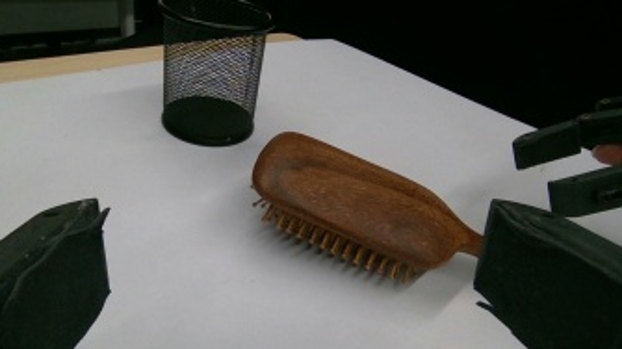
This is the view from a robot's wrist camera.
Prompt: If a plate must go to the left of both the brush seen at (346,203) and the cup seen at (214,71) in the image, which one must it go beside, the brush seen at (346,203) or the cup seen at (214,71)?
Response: the cup

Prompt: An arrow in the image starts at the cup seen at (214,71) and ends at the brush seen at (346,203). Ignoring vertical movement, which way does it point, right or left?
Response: right

